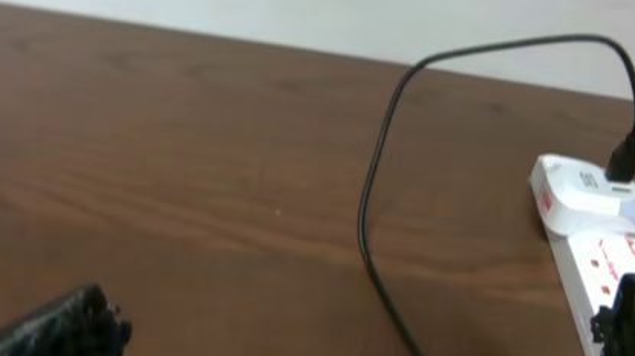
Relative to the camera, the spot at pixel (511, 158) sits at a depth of 0.439 m.
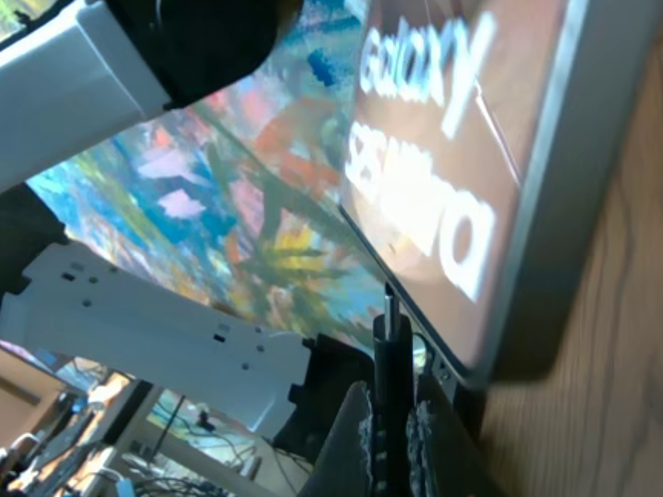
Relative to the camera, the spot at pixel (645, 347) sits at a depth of 0.352 m.
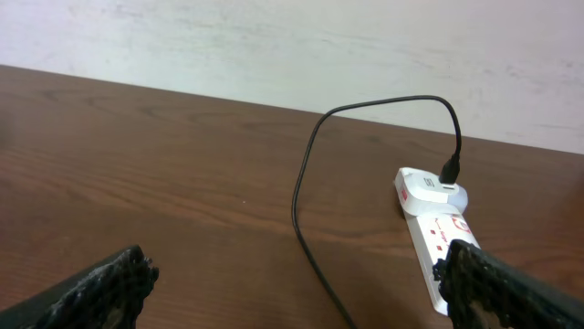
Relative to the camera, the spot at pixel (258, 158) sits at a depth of 0.447 m.
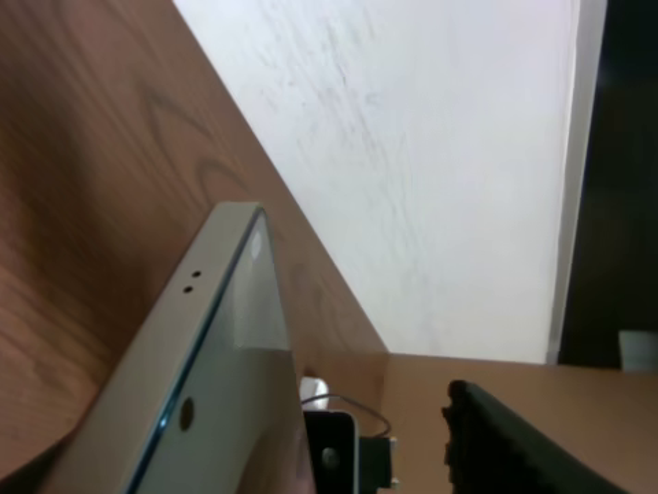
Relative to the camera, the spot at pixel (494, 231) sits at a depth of 0.641 m.
